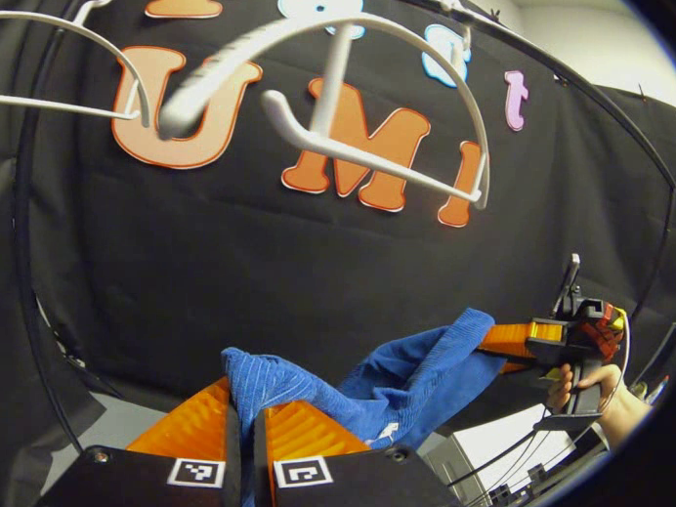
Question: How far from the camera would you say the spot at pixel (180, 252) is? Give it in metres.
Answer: 0.688

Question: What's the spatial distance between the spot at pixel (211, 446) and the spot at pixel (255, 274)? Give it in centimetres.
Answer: 72.2

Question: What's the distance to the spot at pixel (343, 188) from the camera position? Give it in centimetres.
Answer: 74.4

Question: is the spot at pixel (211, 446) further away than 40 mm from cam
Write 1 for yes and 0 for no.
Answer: 1

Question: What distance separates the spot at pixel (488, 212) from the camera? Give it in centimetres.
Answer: 89.0

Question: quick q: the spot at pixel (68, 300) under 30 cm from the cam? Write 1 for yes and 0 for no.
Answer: 0

